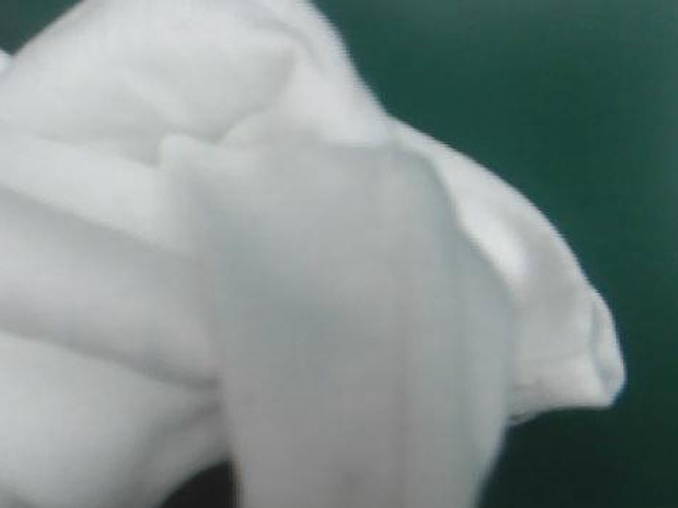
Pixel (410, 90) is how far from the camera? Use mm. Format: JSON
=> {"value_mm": 102}
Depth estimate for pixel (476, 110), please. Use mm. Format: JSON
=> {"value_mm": 100}
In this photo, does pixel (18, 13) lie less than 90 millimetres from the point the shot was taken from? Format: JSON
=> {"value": false}
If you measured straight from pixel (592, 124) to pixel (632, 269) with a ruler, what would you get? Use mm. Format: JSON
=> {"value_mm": 20}
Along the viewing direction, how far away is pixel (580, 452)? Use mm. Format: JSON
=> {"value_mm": 109}
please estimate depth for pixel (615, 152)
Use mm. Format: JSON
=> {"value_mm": 97}
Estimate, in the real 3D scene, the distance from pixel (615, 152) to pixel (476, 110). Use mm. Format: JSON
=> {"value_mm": 19}
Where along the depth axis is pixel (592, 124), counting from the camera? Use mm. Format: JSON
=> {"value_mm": 96}
